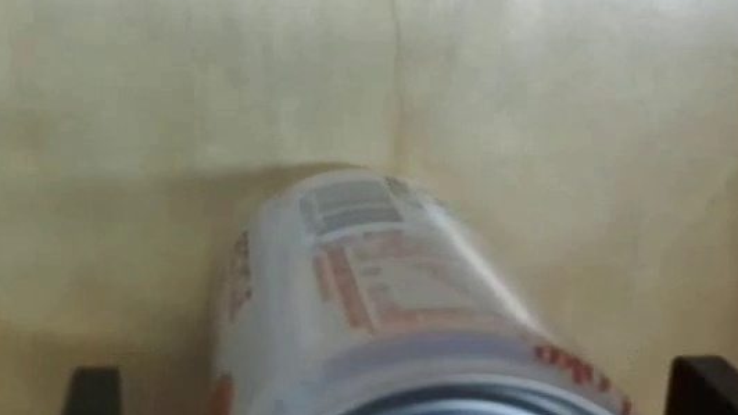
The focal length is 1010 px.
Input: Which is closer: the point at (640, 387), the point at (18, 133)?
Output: The nearer one is the point at (18, 133).
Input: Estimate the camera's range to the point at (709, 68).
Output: 21.8 cm or so.
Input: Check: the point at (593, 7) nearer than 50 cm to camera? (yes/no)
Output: Yes.
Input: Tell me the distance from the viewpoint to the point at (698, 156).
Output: 22.2 cm from the camera.
